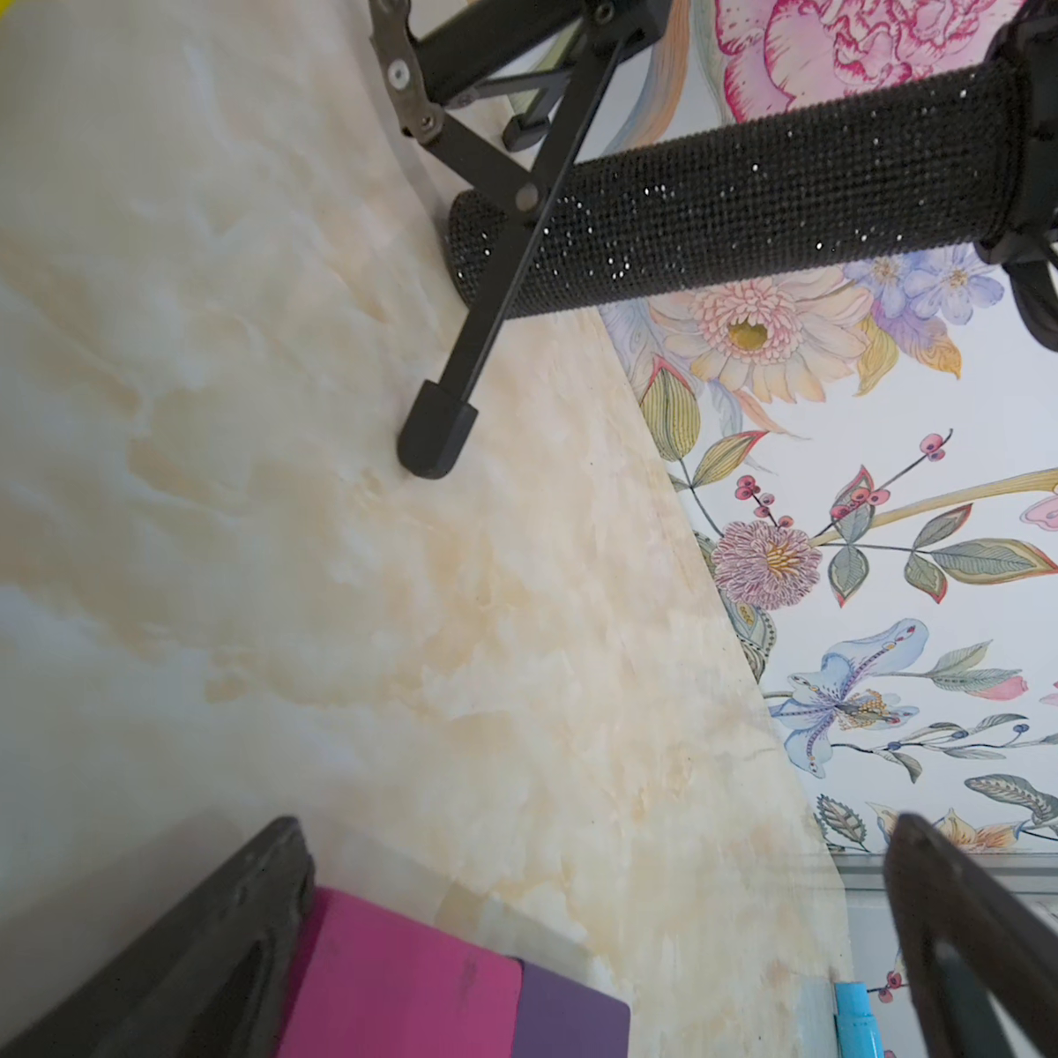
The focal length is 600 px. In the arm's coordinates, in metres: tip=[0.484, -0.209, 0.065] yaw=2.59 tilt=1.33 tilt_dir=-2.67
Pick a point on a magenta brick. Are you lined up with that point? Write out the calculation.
Magenta brick: pixel (403, 980)
Where the gripper would land if it went straight down: (349, 856)
Offset right in the picture ≈ 0.004 m
Offset up in the picture ≈ -0.018 m
Picture right, in the arm's axes = (cos(yaw), sin(yaw)) = (cos(2.59), sin(2.59)) = (-0.852, 0.524)
Picture up, in the arm's axes = (-sin(yaw), cos(yaw)) = (-0.524, -0.852)
Move = offset right * picture right + offset up * picture up = 0.004 * (-0.852, 0.524) + (-0.018) * (-0.524, -0.852) = (0.006, 0.017) m
New position = tip + move = (0.484, -0.209) + (0.006, 0.017) = (0.490, -0.192) m
Distance to move = sqrt(0.006^2 + 0.017^2) = 0.018 m
Lined up (within 0.02 m)? 0.018 < 0.02, so yes
